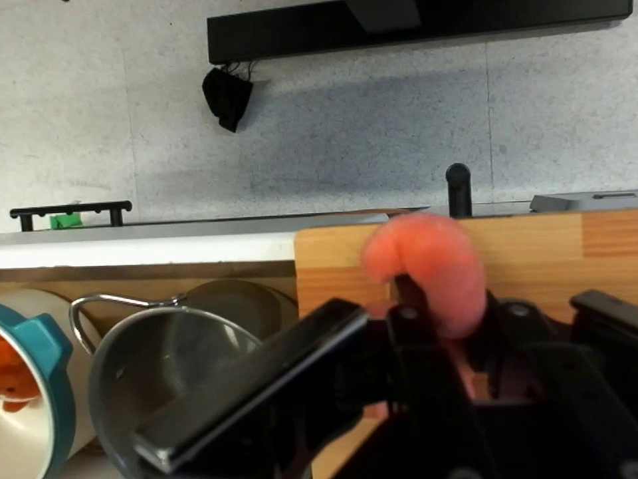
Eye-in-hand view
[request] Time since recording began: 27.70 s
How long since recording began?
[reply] It has been 27.70 s since recording began.
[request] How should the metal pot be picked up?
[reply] Grip it by its looped metal handle and keep it level.
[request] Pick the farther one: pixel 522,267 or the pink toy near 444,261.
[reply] Pixel 522,267.
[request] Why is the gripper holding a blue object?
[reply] The object at the gripper is actually pinkish-orange, not blue.
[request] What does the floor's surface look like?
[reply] It is pale grey with fine speckles and thin seams between the tiles.
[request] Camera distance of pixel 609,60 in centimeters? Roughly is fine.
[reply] ~71 cm.
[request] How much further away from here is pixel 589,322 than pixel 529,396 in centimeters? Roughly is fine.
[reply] ~2 cm.
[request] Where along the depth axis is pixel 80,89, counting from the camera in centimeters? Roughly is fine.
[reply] ~99 cm.
